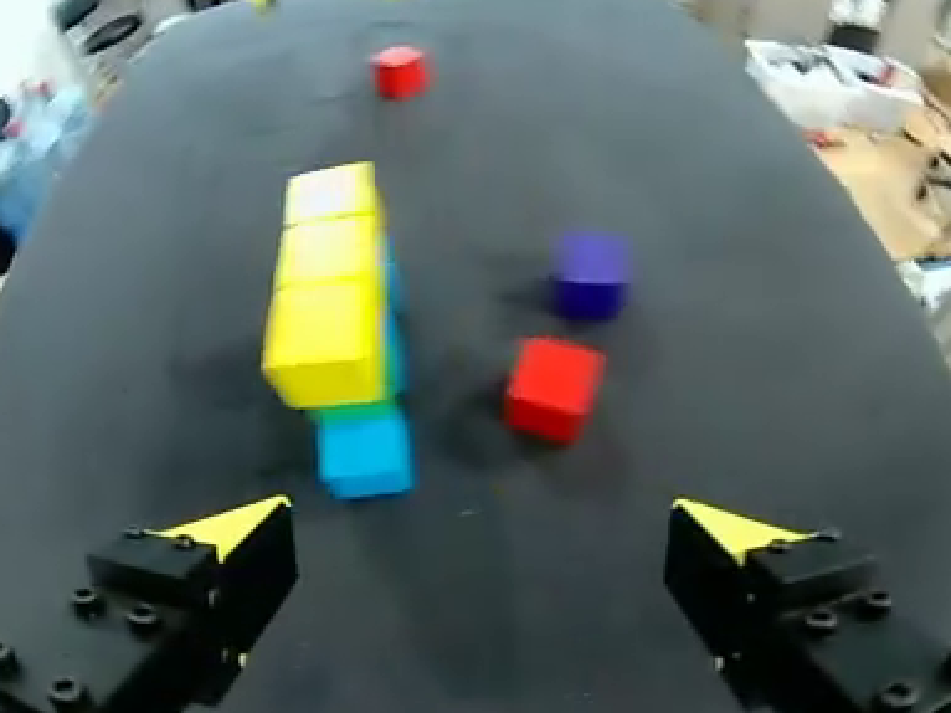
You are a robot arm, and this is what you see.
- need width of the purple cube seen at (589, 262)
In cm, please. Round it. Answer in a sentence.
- That'd be about 3 centimeters.
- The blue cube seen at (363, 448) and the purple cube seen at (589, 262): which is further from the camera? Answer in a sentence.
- I'd go with the purple cube.
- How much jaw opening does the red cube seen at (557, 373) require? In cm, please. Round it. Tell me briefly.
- About 3 centimeters, judging by the image.
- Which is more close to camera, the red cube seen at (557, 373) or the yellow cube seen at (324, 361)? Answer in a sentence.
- It looks like the yellow cube is nearer.
